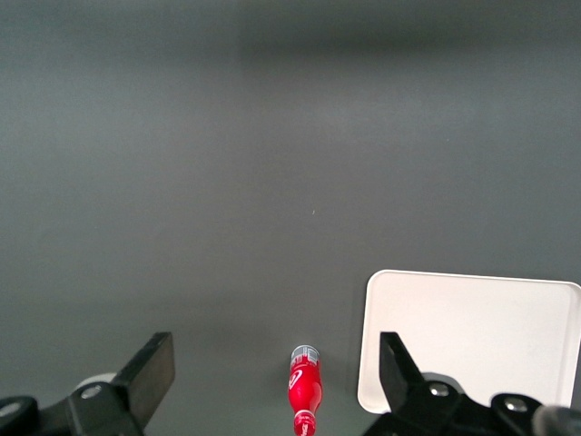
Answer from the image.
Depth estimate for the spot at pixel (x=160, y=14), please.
roughly 578 mm
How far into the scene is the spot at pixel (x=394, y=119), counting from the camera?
roughly 587 mm
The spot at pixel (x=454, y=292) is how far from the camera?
roughly 612 mm
